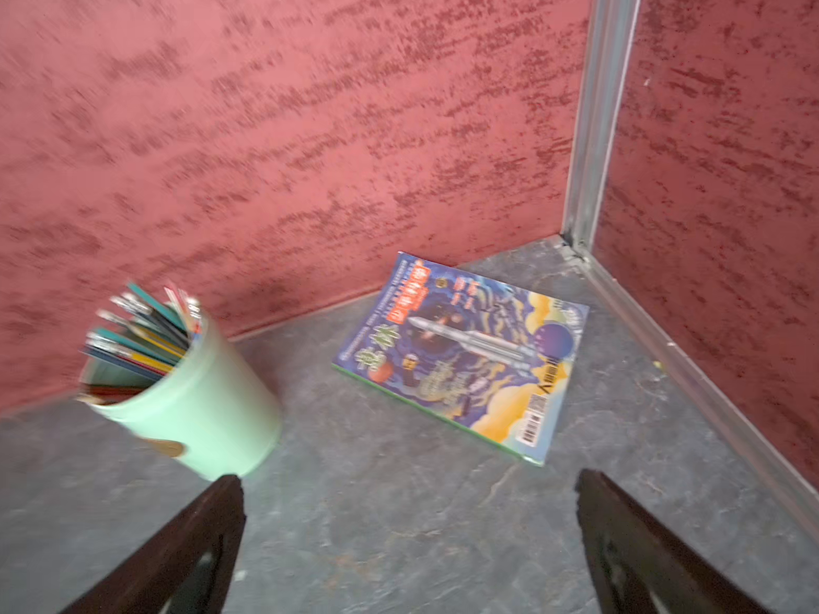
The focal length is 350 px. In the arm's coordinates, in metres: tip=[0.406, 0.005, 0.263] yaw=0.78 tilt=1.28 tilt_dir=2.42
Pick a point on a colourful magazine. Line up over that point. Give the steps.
Colourful magazine: at (464, 350)
Going straight down, the gripper lands: below the picture
Offset right in the picture: about 0.014 m
Offset up in the picture: about 0.222 m
Picture right, in the arm's axes = (cos(yaw), sin(yaw)) = (cos(0.78), sin(0.78)) = (0.711, 0.703)
Picture up, in the arm's axes = (-sin(yaw), cos(yaw)) = (-0.703, 0.711)
Move = offset right * picture right + offset up * picture up = 0.014 * (0.711, 0.703) + 0.222 * (-0.703, 0.711) = (-0.146, 0.168) m
New position = tip + move = (0.406, 0.005) + (-0.146, 0.168) = (0.260, 0.173) m
Distance to move = sqrt((-0.146)^2 + 0.168^2) = 0.223 m
Lined up to begin with (within 0.02 m)? 0.223 >= 0.02, so no
